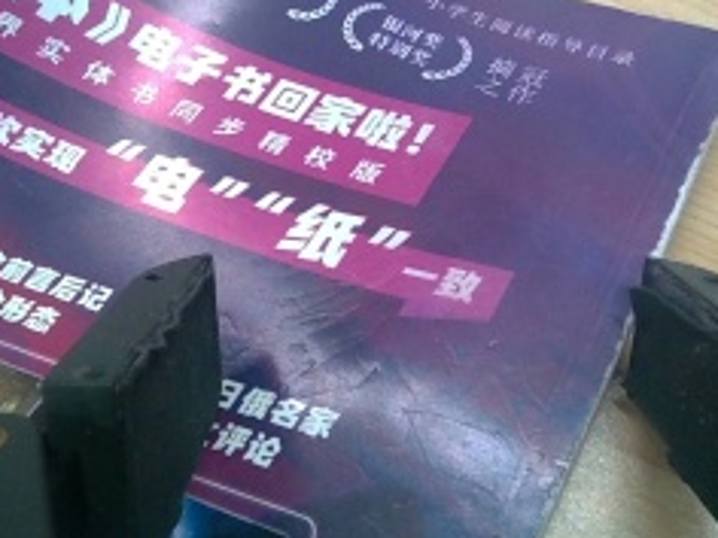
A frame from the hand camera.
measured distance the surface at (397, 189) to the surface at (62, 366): 69 mm.
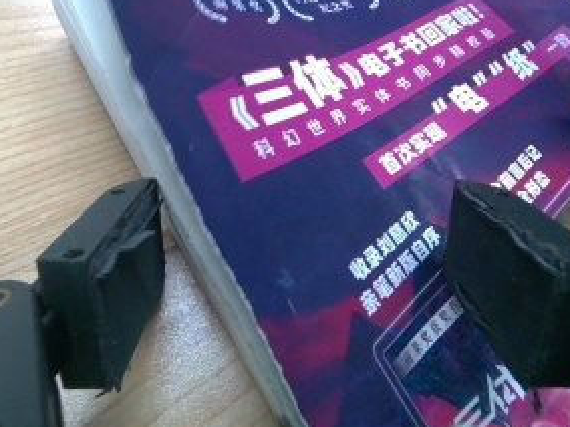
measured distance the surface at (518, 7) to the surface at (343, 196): 123 mm.
